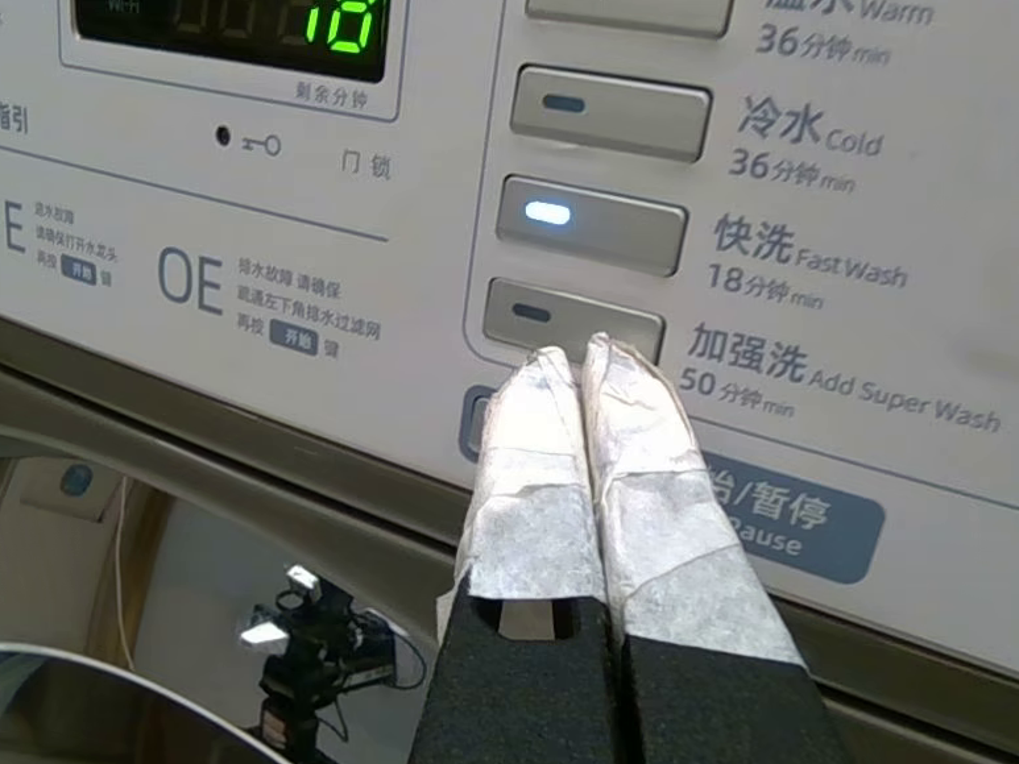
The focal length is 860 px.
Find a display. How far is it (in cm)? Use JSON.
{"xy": [346, 1], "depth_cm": 15.4}
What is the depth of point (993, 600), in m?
0.136
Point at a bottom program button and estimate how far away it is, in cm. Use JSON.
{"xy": [546, 314], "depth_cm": 15.4}
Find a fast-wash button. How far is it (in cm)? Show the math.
Pixel: (592, 221)
Endpoints: (500, 209), (682, 244)
Size in the image = sqrt((682 - 500)**2 + (244 - 209)**2) = 185 px
Physical size ~ 3.3 cm
Distance = focal length * physical size / size in the image = 860 * 3.3 / 185 = 15.3 cm
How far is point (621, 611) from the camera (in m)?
0.087
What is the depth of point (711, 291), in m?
0.142
